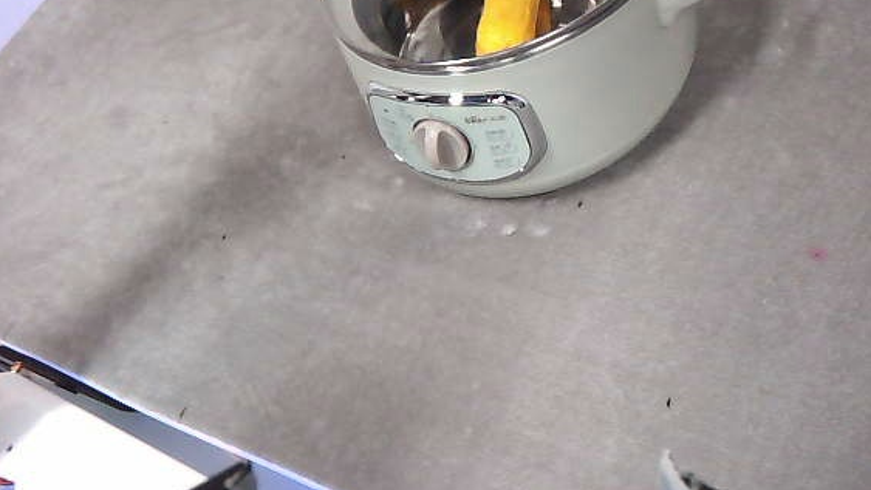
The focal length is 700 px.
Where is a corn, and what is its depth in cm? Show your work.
Position in the image: (506, 13)
Edge pixels: (480, 17), (539, 17)
Size in pixels = 539 - 480 = 59 px
Physical size ~ 4.5 cm
Depth = focal length * physical size / size in pixels = 700 * 4.5 / 59 = 53.4 cm
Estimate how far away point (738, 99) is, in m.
0.502
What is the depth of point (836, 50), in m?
0.497
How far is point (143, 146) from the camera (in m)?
0.671
